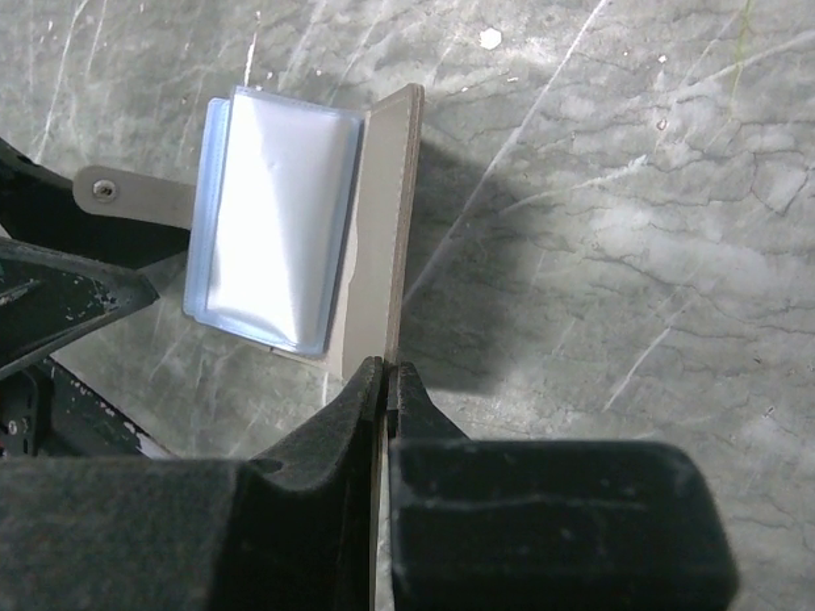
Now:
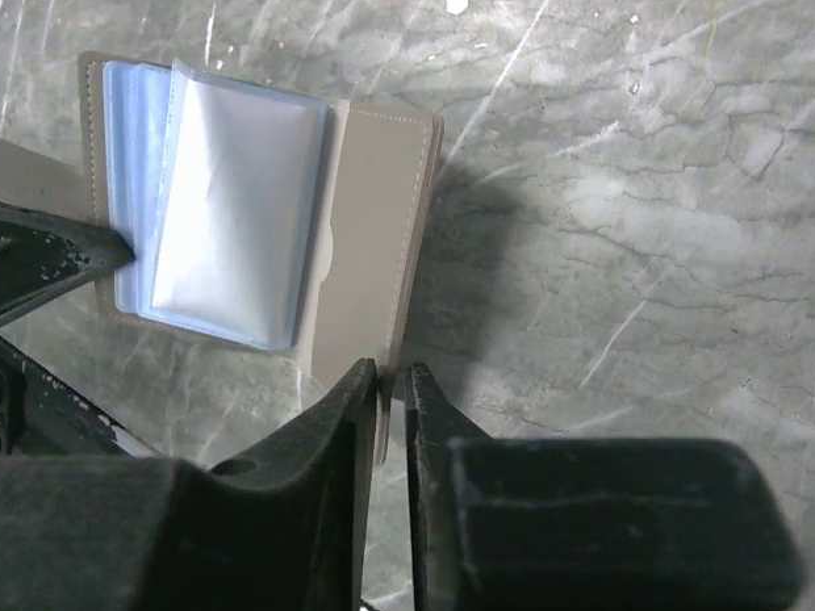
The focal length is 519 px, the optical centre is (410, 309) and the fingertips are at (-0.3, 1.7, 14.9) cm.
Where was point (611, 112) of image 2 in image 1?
[639, 146]
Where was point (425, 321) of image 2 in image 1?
[450, 341]
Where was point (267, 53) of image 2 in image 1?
[305, 80]
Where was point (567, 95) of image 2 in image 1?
[595, 128]
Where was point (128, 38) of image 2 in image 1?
[170, 62]
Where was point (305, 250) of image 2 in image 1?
[338, 255]
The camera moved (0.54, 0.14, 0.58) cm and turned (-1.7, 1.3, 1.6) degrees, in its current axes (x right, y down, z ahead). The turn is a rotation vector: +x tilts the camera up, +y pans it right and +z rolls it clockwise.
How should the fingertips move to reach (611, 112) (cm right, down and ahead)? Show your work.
Same point in image 1: (639, 146)
Lens distortion: small
Corrected for the turn = (639, 146) rotated by (1.7, -1.3, -1.6) degrees = (622, 124)
Parallax in y = 124 - 112 = 12 px
Pixels from centre = 124 - 309 = -185 px
Depth = (focal length * move down - pixels from centre * move ahead) / parallax = (519 * 0.14 - (-185) * 0.58) / 12 = (72.66 - (-107.3)) / 12 = 179.96 / 12 = 15.0 cm
Right of the camera = (x - centre x) * depth / focal length = (611 - 410) * 15.0 / 519 = 5.8 cm
Down from the camera = (y - centre y) * depth / focal length = (112 - 309) * 15.0 / 519 = -5.7 cm
Offset = (right, down, depth) - fingertips = (5.8, -5.7, 15.0) - (-0.3, 1.7, 14.9) = (6.1, -7.4, 0.1) cm
Would the fingertips close on that exact spot? no
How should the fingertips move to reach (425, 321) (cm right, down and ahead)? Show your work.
Same point in image 1: (450, 341)
Lens distortion: small
Corrected for the turn = (450, 341) rotated by (1.7, -1.3, -1.6) degrees = (439, 325)
Parallax in x = 439 - 425 = 14 px
Pixels from centre = 439 - 410 = 29 px
Depth = (focal length * move right - pixels from centre * move ahead) / parallax = (519 * 0.54 - 29 * 0.58) / 14 = (280.26 - 16.82) / 14 = 263.44 / 14 = 18.8 cm
Right of the camera = (x - centre x) * depth / focal length = (425 - 410) * 18.8 / 519 = 0.5 cm
Down from the camera = (y - centre y) * depth / focal length = (321 - 309) * 18.8 / 519 = 0.4 cm
Offset = (right, down, depth) - fingertips = (0.5, 0.4, 18.8) - (-0.3, 1.7, 14.9) = (0.8, -1.3, 3.9) cm
Would the fingertips close on that exact spot? no
